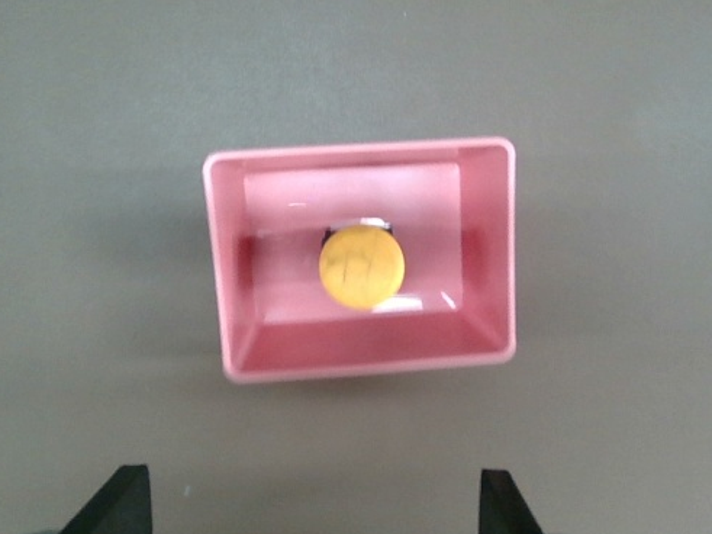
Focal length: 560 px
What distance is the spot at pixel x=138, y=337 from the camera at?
Roughly 33.0 cm.
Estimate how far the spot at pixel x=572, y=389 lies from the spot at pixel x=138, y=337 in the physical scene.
Roughly 27.0 cm.
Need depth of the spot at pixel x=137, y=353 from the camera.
Roughly 33.2 cm.
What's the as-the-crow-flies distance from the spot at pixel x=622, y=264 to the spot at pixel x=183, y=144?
Roughly 27.2 cm.
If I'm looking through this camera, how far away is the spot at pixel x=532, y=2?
Roughly 31.8 cm.
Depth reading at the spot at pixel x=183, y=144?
Roughly 31.6 cm.
